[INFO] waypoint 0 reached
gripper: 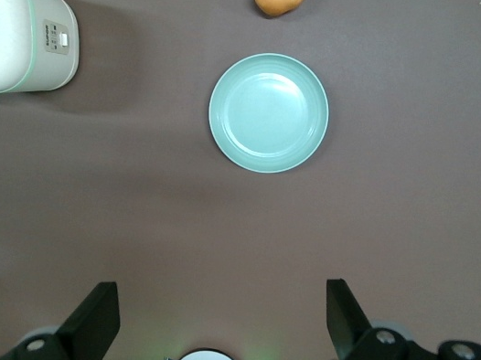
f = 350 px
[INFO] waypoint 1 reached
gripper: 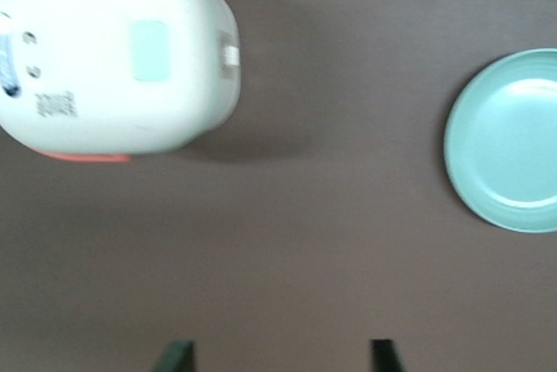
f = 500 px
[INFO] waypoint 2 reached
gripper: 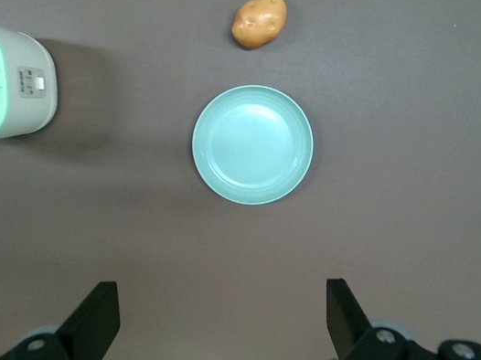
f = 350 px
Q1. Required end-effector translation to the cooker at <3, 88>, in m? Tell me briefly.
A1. Roughly 0.298 metres left, 0.101 metres up and 0.295 metres forward.

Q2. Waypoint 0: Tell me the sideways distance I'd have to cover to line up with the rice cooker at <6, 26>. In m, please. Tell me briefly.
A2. Just about 0.285 metres left.

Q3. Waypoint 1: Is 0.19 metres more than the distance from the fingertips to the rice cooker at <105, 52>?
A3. no

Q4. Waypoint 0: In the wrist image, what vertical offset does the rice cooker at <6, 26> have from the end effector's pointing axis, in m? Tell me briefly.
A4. Shift 0.174 metres up to line up.

